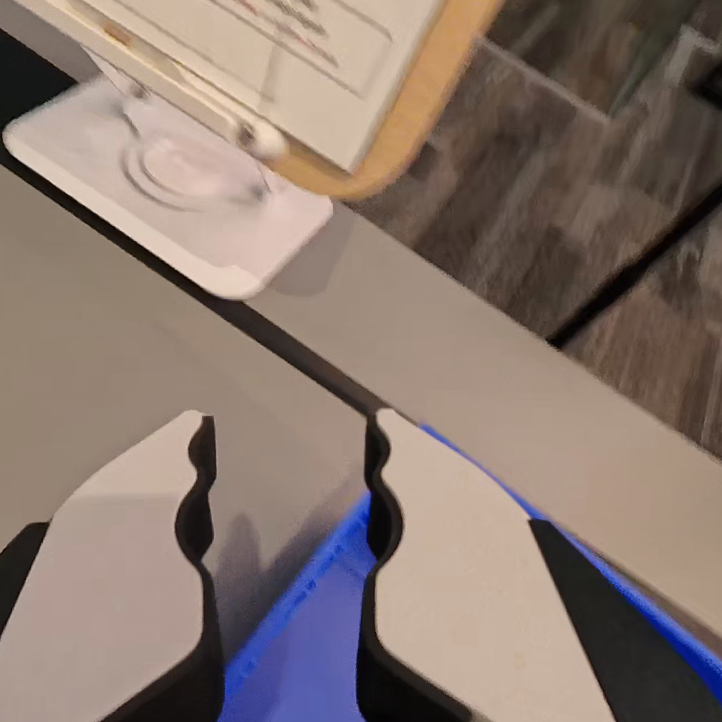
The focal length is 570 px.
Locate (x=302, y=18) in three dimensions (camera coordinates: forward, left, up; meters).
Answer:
(0.304, 0.032, 0.160)

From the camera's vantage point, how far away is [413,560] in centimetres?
8.4

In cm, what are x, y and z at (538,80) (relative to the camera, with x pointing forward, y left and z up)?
(257.9, -67.0, 106.8)

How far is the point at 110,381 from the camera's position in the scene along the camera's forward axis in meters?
0.36

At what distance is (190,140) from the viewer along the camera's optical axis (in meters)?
0.49

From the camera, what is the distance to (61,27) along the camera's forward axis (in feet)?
1.03

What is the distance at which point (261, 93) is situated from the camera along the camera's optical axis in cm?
32.0

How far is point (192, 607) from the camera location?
0.07 metres

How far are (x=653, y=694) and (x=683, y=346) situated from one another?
2.04m

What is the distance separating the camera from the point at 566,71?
107.22 inches

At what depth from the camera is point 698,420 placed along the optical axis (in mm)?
1712

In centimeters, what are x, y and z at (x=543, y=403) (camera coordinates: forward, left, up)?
(49.0, -14.4, -4.1)

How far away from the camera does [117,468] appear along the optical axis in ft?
0.33
